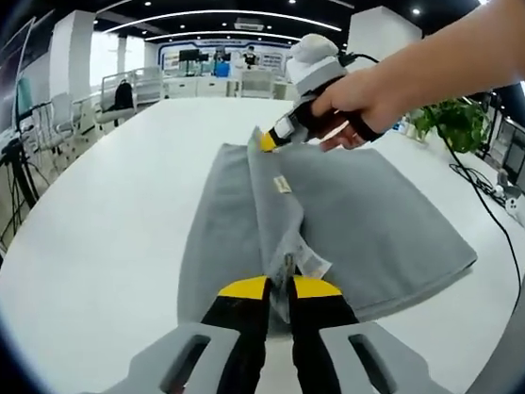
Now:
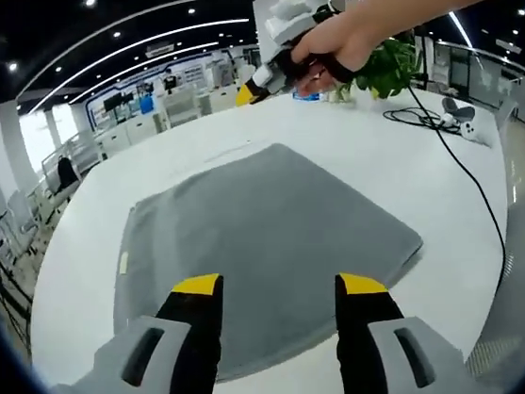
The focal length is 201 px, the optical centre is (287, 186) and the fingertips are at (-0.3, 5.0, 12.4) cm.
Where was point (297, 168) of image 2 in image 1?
[388, 174]
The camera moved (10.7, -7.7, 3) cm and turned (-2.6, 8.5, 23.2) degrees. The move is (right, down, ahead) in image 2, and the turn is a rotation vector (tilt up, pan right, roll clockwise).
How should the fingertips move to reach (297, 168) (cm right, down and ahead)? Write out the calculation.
In image 1: (388, 174)
Lens distortion: too large to triangulate
Depth ~ 36.7 cm
Right of the camera = (x - centre x) * depth / focal length = (297 - 287) * 36.7 / 201 = 1.8 cm
Down from the camera = (y - centre y) * depth / focal length = (168 - 186) * 36.7 / 201 = -3.3 cm
Offset = (right, down, depth) - fingertips = (1.8, -3.3, 36.7) - (-0.3, 5.0, 12.4) = (2.1, -8.3, 24.3) cm
Between the fingers? no
